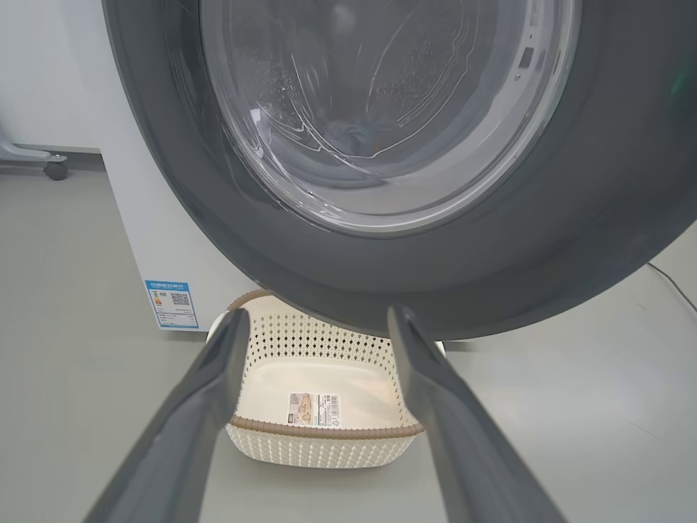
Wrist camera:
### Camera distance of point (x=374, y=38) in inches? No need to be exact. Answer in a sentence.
In camera coordinates, point (x=374, y=38) has a depth of 15 inches.

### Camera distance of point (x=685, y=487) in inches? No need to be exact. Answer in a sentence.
In camera coordinates, point (x=685, y=487) has a depth of 20 inches.

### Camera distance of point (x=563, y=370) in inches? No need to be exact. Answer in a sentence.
In camera coordinates, point (x=563, y=370) has a depth of 26 inches.

